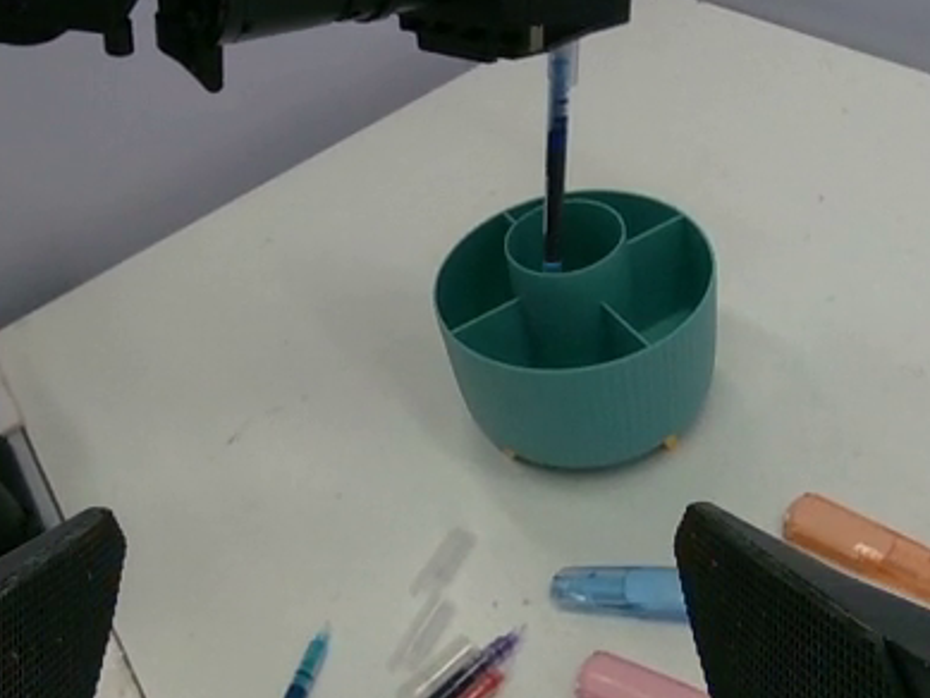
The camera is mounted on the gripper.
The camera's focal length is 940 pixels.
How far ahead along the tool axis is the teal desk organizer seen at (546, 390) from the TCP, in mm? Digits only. 216
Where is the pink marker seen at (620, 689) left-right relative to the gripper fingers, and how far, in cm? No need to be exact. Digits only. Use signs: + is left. -10
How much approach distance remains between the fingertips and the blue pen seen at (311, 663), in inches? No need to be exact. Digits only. 5
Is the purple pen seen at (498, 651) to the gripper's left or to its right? right
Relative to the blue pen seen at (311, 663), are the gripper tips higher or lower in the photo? Higher.
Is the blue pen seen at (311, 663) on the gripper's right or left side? left
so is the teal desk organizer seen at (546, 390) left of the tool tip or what No.
